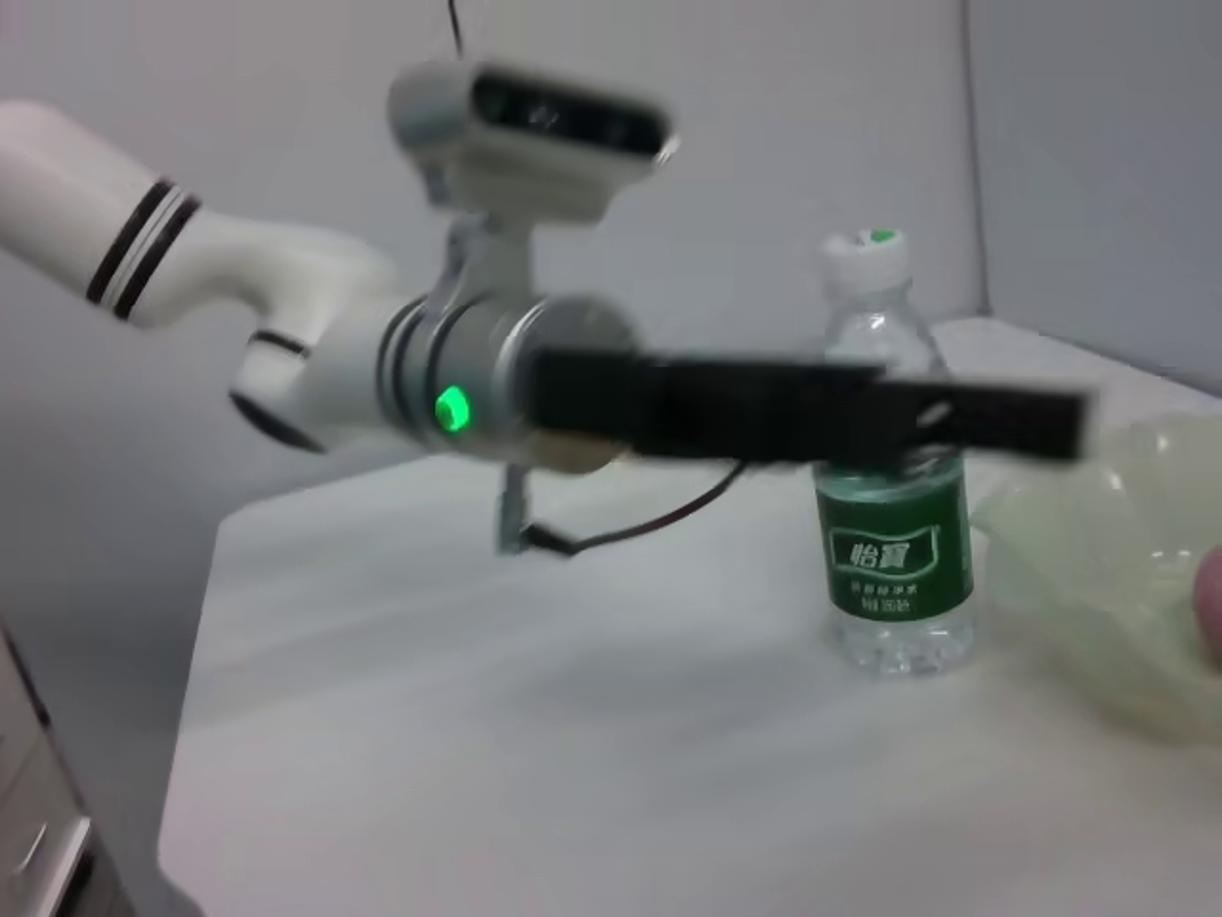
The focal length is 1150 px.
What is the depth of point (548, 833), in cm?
42.5
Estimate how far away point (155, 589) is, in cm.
83.2
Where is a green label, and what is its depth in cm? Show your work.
Position in the image: (898, 554)
Endpoints: (827, 560), (969, 542)
Size in the image = sqrt((969 - 827)**2 + (560 - 542)**2) = 143 px
Physical size ~ 5.6 cm
Distance = focal length * physical size / size in the image = 1150 * 5.6 / 143 = 45.0 cm
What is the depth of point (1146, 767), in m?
0.40
